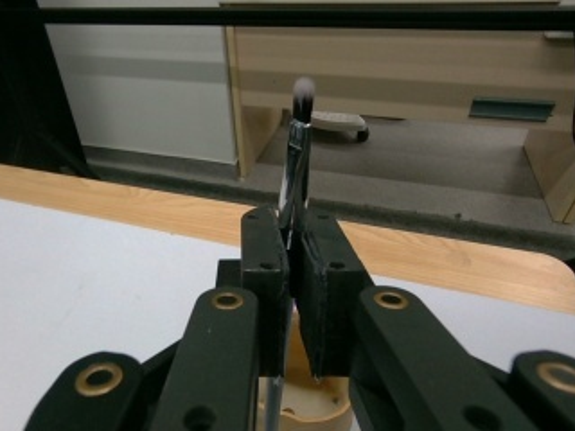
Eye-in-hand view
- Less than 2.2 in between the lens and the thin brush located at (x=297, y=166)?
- No
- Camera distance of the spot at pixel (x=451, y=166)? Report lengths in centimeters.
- Somewhere near 173.9 cm.
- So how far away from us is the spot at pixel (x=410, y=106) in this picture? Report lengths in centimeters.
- Depth: 133.2 cm.
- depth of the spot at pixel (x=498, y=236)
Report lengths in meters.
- I'd say 1.387 m.
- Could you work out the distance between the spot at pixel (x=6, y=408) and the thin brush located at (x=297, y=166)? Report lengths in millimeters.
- Roughly 305 mm in a straight line.
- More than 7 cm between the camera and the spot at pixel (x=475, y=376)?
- No
